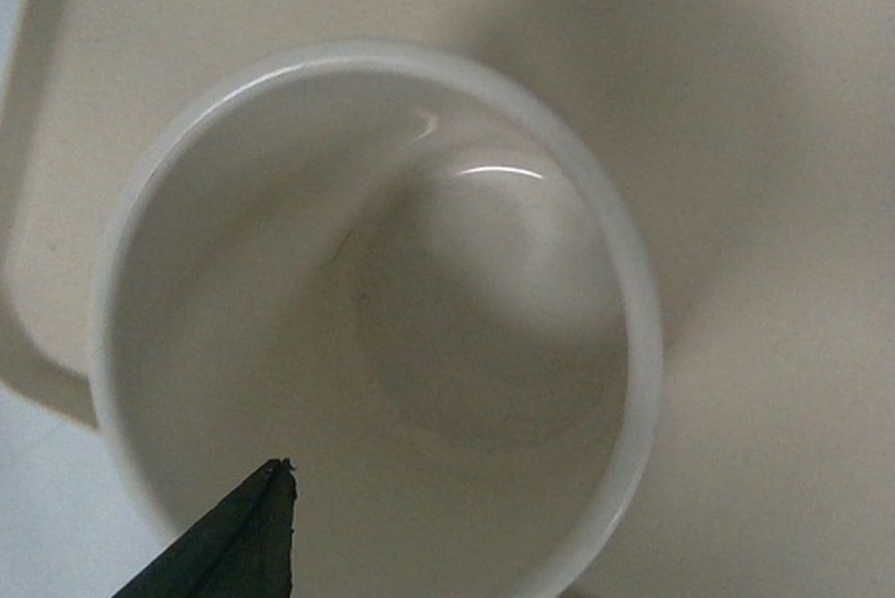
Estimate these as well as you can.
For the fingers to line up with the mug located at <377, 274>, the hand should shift 4 centimeters left.
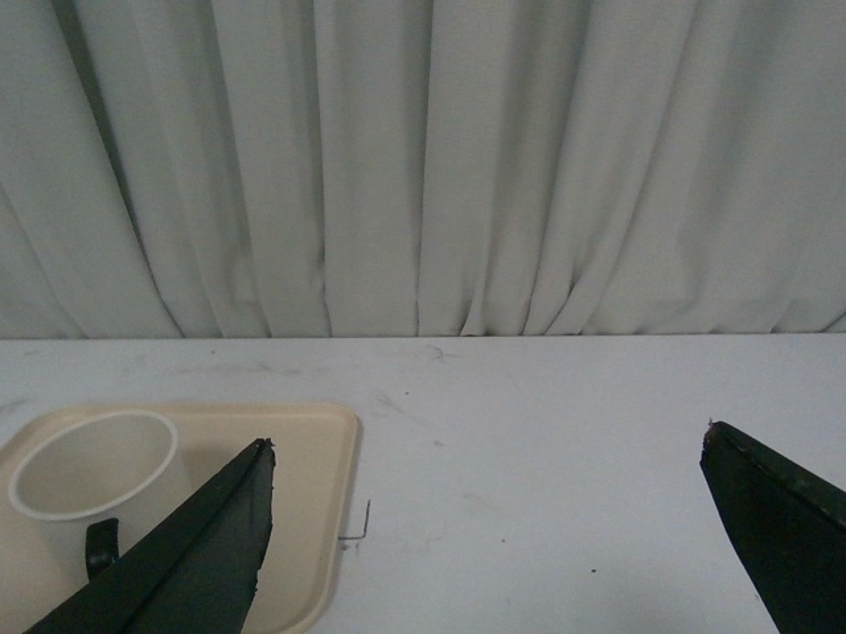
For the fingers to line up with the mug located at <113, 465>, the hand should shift 22 centimeters left.
